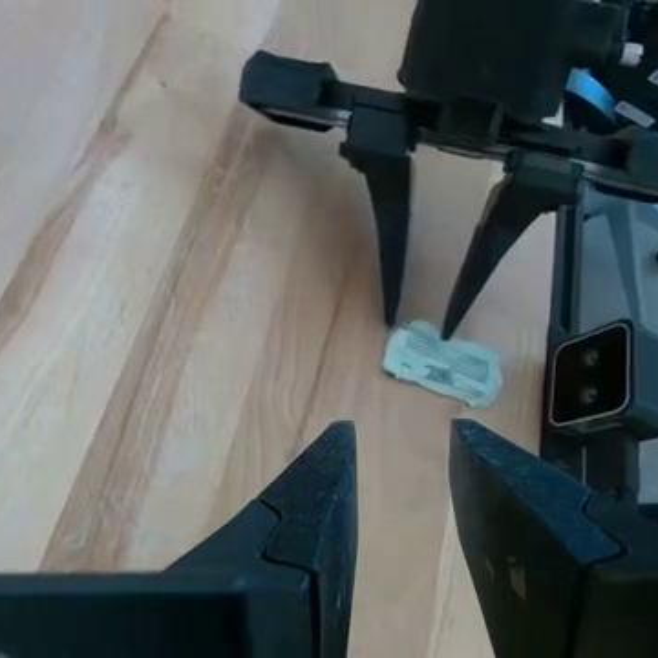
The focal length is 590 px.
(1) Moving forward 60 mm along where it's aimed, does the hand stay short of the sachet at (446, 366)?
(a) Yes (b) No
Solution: (a) Yes
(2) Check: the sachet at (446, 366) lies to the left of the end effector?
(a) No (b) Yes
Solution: (a) No
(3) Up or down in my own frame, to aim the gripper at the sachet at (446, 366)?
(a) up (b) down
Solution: (b) down
